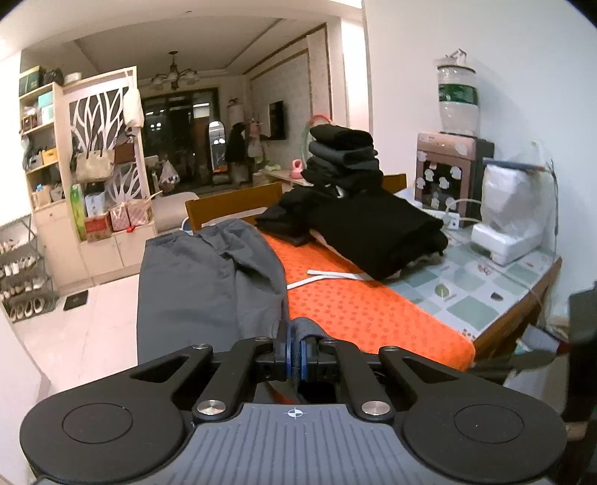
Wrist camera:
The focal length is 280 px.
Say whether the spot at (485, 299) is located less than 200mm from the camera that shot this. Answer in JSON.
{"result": false}

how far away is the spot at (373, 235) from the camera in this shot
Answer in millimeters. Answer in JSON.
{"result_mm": 653}

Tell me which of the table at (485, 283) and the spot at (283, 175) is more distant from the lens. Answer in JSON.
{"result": "spot at (283, 175)"}

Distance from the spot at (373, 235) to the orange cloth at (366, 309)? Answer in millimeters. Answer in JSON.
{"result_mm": 189}

